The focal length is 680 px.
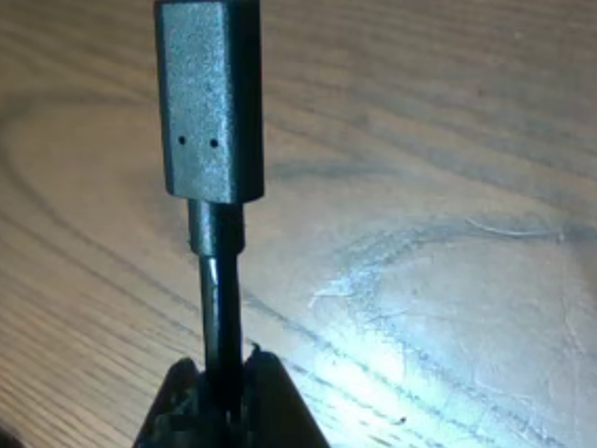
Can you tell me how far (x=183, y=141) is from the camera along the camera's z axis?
0.086m

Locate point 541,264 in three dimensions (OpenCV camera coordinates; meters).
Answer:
(0.080, 0.013, 0.241)

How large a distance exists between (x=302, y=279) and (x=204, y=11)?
0.201 metres

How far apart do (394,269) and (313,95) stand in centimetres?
7.3

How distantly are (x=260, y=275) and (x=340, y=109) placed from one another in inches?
2.93

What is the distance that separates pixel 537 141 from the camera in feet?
0.781

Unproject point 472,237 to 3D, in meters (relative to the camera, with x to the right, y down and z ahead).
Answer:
(0.060, 0.004, 0.249)

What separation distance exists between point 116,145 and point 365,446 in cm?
16.5

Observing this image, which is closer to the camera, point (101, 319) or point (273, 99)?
point (273, 99)

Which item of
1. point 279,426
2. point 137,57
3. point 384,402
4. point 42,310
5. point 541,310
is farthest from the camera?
point 42,310

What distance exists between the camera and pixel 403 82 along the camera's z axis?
0.253 metres

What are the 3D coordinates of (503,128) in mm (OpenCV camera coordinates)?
(69, -33, 241)

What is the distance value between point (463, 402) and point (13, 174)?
23.2cm

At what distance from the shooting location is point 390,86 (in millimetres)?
254

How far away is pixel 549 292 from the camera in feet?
0.792

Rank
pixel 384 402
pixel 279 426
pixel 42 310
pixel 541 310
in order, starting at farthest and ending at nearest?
pixel 42 310
pixel 384 402
pixel 541 310
pixel 279 426

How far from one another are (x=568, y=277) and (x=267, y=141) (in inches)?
4.67

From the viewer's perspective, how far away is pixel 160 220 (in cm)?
29.8

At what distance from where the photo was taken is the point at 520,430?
0.818 feet

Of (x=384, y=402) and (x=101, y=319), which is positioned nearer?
(x=384, y=402)

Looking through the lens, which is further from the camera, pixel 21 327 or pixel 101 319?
pixel 21 327

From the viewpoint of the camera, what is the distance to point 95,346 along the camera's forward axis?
0.318 metres

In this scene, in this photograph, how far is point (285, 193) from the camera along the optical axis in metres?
0.274
